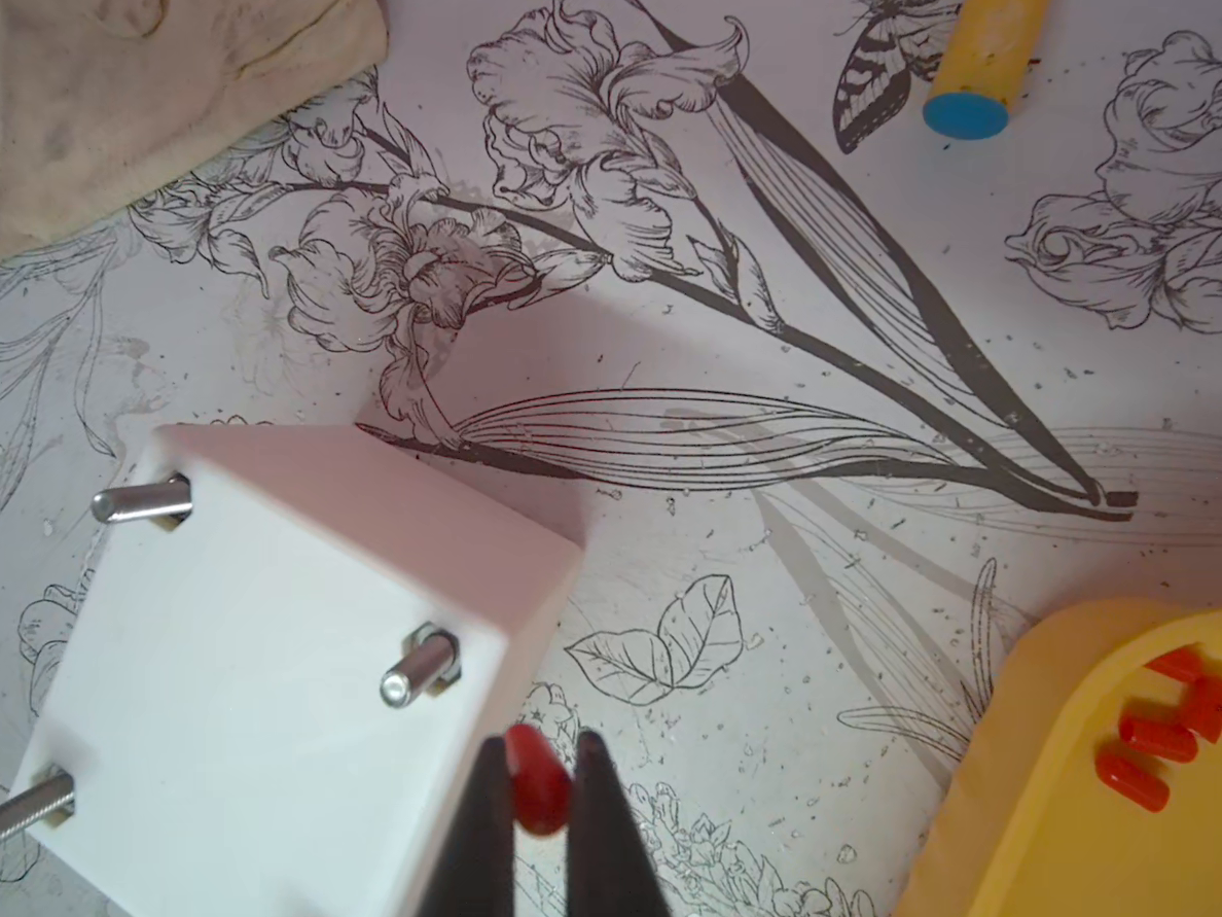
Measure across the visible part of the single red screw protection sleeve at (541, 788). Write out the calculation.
Physical span ≈ 1.4 cm
Endpoints: (533, 726), (548, 837)
Span in pixels = √((548 − 533)² + (837 − 726)²) = 112 px
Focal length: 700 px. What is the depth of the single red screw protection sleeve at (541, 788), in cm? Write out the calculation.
Distance = focal length × physical span / span in pixels = 700 × 1.4 / 112 = 8.7 cm
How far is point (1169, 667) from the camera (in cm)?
21.3
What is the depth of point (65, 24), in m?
0.325
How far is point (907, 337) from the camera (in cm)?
24.3
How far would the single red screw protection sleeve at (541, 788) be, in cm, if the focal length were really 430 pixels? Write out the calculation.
Distance = focal length × physical span / span in pixels = 430 × 1.4 / 112 = 5.4 cm
